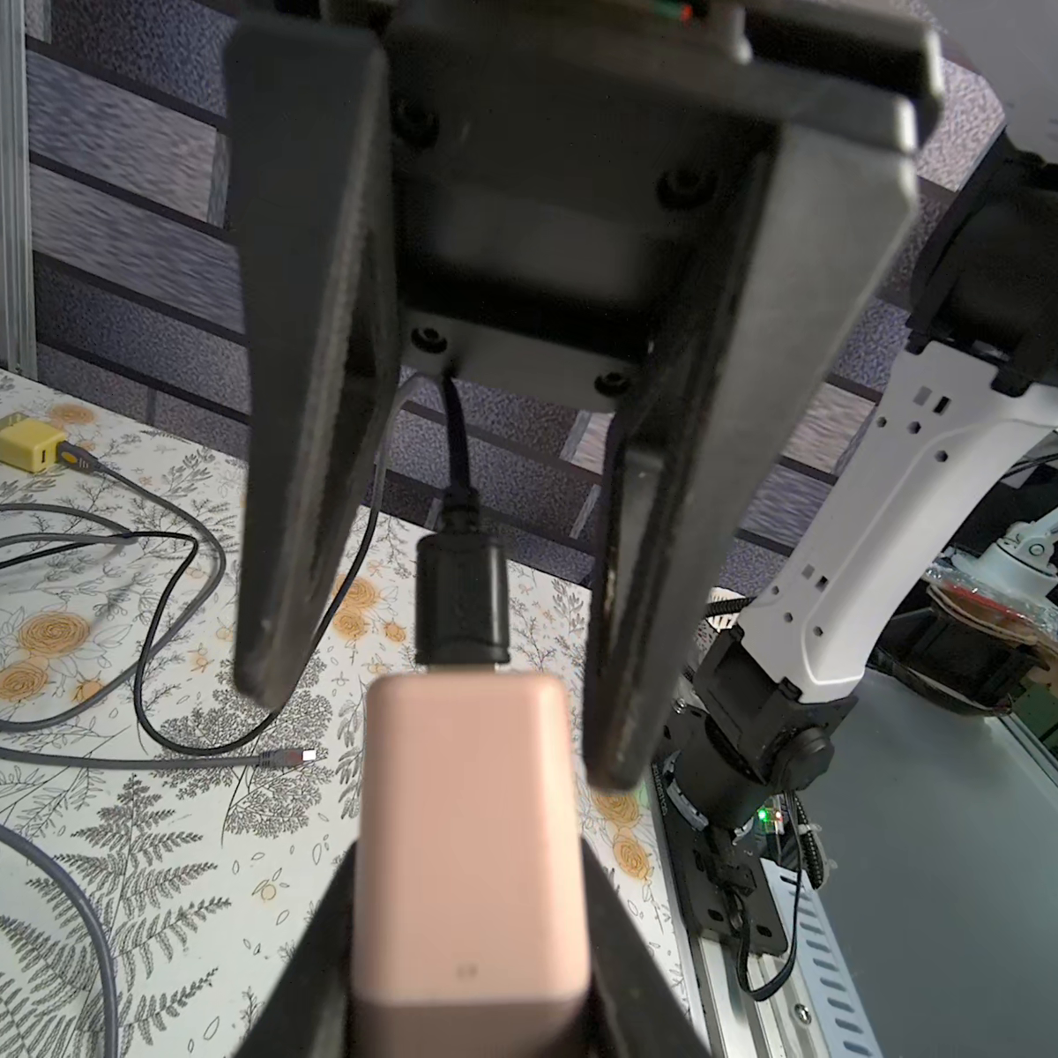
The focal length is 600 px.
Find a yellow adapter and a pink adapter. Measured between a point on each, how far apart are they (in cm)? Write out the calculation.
Yellow adapter: at (21, 448), depth ≈ 49.4 cm
Pink adapter: at (471, 826), depth ≈ 6.2 cm
Offset in the image plane ≈ 37.7 cm
Depth offset = 49.4 - 6.2 = 43.2 cm
Straight-line distance = sqrt(offset in the image plane^2 + depth offset^2) = sqrt(37.7^2 + 43.2^2) = 57.3 cm
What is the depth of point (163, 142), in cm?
57.3
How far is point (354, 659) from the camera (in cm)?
46.3
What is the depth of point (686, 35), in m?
0.071
